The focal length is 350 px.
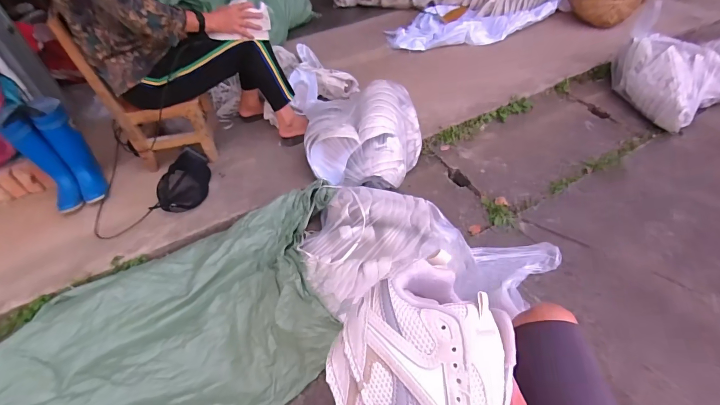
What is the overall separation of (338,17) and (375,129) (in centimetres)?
144.2

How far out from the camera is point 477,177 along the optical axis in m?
1.386

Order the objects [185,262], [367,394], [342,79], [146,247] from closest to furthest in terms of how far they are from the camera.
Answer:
[367,394]
[185,262]
[146,247]
[342,79]

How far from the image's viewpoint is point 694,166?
146.2 cm

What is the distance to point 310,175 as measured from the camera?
4.445 feet

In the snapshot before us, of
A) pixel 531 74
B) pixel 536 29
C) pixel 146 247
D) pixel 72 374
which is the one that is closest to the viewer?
pixel 72 374

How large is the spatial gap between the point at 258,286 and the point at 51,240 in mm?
796

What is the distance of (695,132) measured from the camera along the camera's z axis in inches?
58.49

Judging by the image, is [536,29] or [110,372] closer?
[110,372]

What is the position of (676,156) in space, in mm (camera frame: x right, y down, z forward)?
(1338, -194, 1498)

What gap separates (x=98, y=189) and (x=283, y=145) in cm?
69.8

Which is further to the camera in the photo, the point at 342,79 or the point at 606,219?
the point at 342,79

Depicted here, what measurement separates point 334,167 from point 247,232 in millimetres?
370

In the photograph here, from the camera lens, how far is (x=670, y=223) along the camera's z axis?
47.97 inches

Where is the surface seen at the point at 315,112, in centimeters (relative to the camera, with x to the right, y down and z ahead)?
(-16.8, -33.9, 133.1)

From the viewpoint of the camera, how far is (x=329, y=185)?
1.196 meters

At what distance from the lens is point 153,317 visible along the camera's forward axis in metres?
0.949

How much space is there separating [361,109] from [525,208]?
2.234ft

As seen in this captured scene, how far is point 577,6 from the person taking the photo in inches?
81.94

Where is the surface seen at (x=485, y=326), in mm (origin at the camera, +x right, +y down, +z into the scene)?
(103, 102, 291)

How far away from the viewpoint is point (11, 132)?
3.475ft

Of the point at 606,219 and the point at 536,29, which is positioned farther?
the point at 536,29

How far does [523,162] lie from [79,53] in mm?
1553
